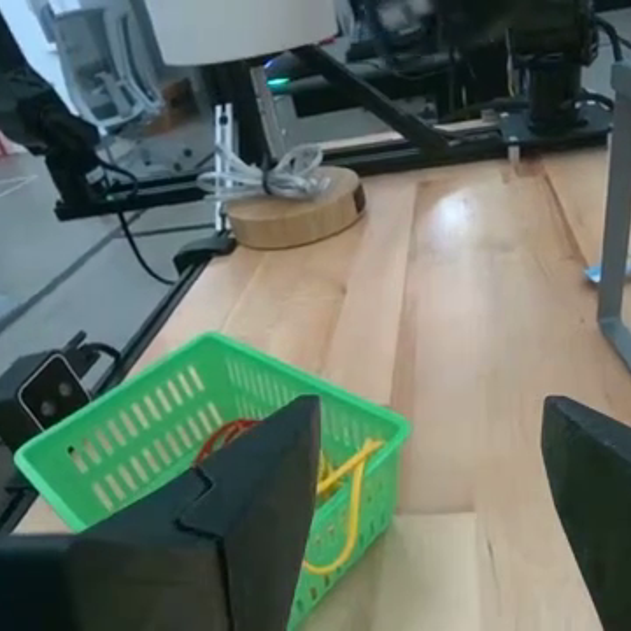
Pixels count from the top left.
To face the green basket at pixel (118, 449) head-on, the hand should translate 0.146 m left and 0.104 m down.
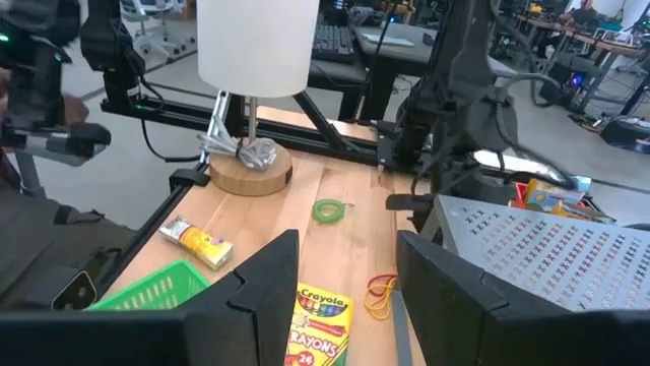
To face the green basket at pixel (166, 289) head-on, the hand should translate 0.171 m left and 0.161 m down.
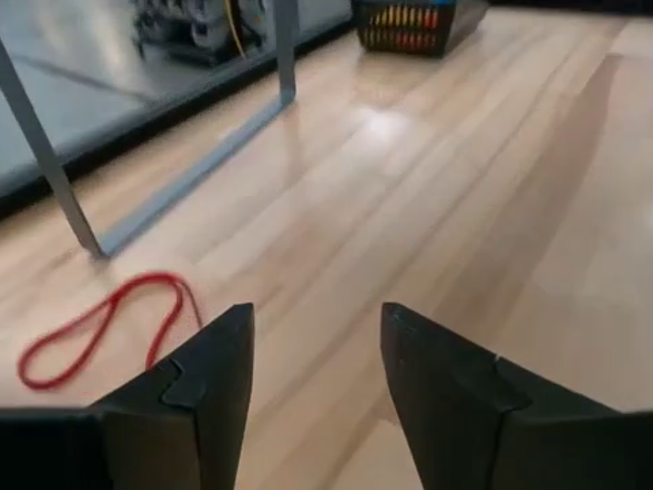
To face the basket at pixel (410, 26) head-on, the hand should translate 0.114 m right and 0.113 m up.
